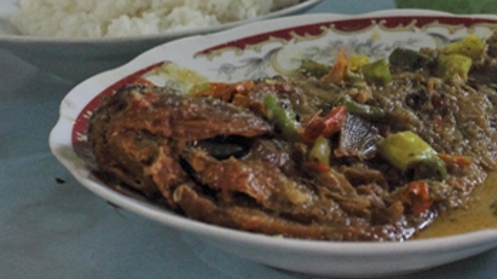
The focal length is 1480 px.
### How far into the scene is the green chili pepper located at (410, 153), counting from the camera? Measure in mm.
578 mm

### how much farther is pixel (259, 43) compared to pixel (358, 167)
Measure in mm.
105 mm

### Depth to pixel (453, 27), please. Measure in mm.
687 mm

